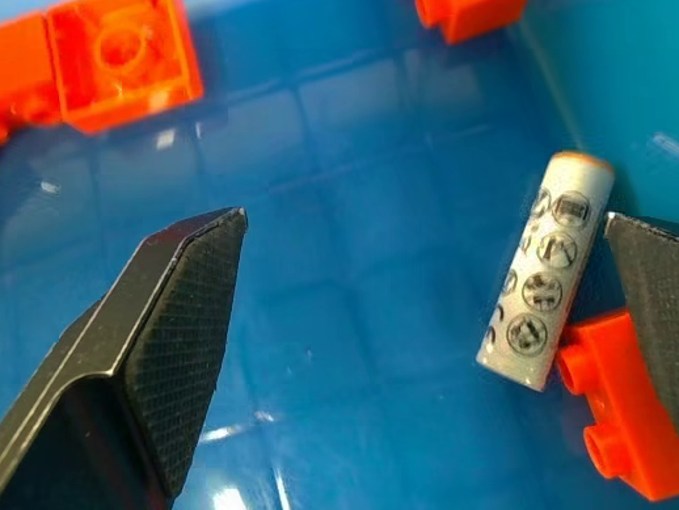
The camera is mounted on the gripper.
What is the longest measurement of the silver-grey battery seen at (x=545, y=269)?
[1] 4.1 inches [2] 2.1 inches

[2] 2.1 inches

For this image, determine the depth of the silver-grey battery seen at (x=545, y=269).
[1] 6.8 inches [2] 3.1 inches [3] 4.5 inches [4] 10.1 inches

[3] 4.5 inches

